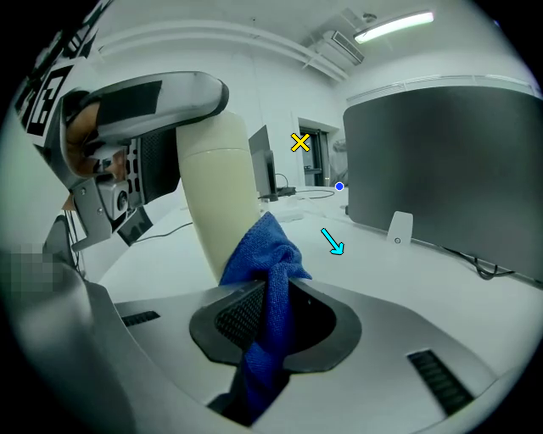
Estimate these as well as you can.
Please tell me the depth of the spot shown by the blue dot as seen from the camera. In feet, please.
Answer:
4.2 ft
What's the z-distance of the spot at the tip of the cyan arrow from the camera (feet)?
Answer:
0.6 ft
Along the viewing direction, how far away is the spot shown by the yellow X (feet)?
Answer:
5.8 ft
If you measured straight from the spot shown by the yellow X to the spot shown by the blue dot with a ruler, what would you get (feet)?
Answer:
3.2 ft
